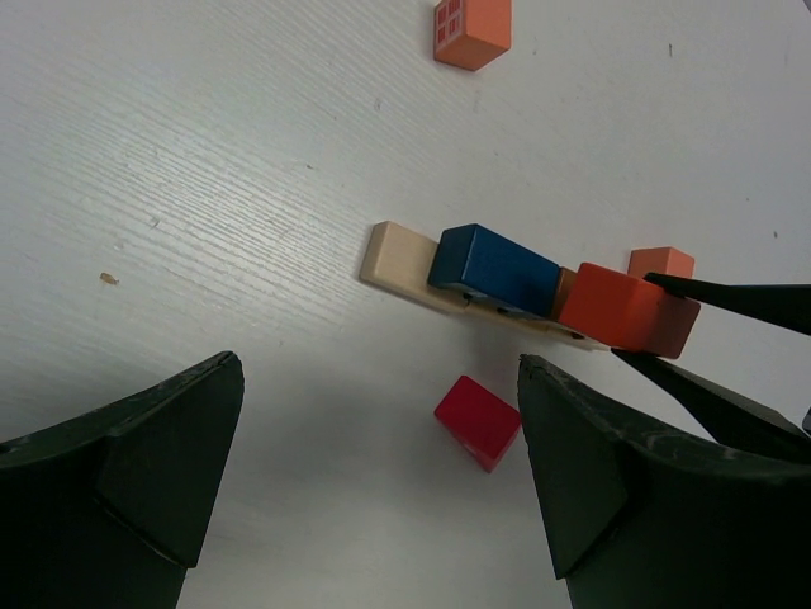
To line the gripper up with the blue block at x=479, y=265, it needs to move 1.7 inches to the right.
The lateral move that lines the hand up with the red block at x=479, y=419 is 2.0 inches to the right.
The lateral move that lines the hand up with the red-orange block at x=612, y=307 is 3.7 inches to the right.
The off-center distance of the pale tan block at x=398, y=259 from the gripper centerline is 0.2 inches to the right.
